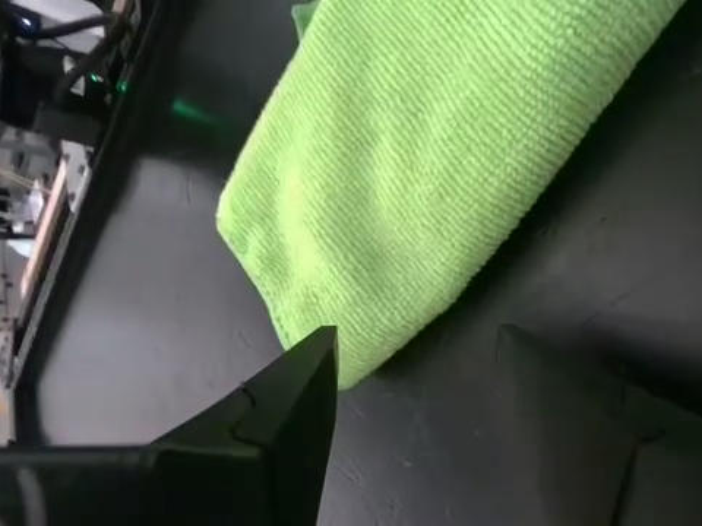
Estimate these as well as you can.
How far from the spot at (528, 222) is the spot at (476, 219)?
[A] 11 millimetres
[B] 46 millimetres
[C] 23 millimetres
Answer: [C] 23 millimetres
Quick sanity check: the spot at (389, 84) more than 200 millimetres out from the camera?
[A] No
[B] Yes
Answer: [A] No
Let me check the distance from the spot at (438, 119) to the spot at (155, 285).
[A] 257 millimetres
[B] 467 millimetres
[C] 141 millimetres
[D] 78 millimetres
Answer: [A] 257 millimetres
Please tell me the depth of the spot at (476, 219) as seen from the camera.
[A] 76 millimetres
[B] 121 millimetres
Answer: [B] 121 millimetres
